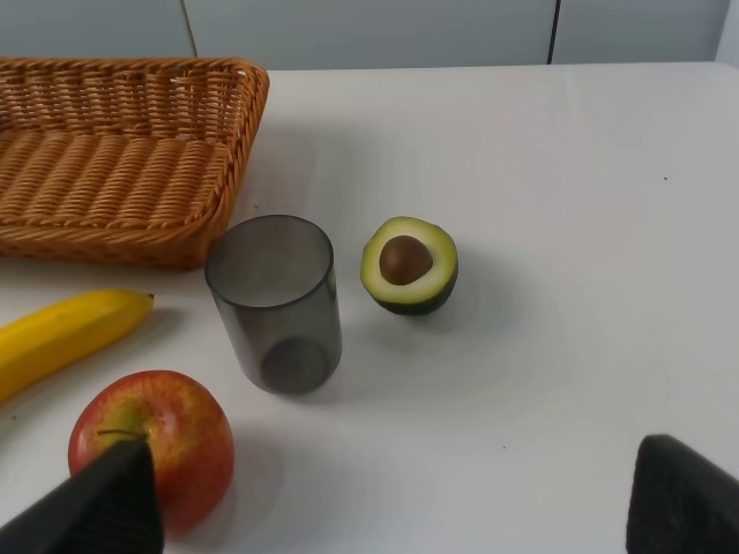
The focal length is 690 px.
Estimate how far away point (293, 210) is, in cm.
53.9
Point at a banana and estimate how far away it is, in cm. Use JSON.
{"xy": [64, 334], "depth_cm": 43.4}
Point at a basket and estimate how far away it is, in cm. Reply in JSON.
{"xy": [172, 245], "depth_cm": 47.1}
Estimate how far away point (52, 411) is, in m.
0.43
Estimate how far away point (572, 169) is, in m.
0.55
